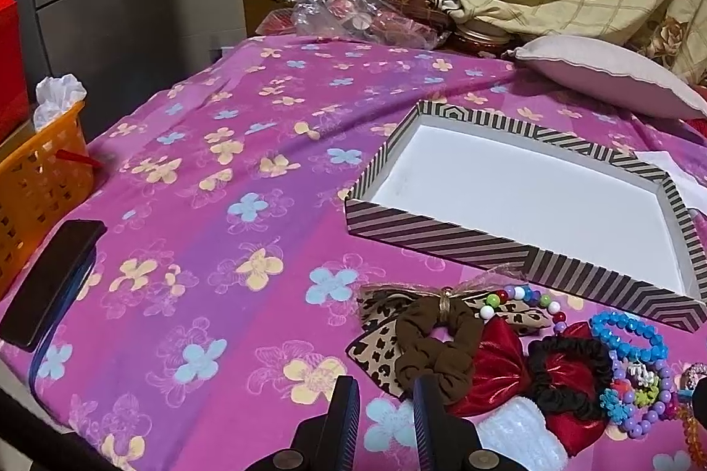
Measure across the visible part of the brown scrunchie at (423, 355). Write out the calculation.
Real span: about 4.7 cm
Edges: (397, 340), (473, 355)
Span in the image = sqrt((473 - 397)^2 + (355 - 340)^2) = 77 px
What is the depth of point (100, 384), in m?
0.22
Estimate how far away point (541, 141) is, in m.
0.41
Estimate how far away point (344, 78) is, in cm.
57.6
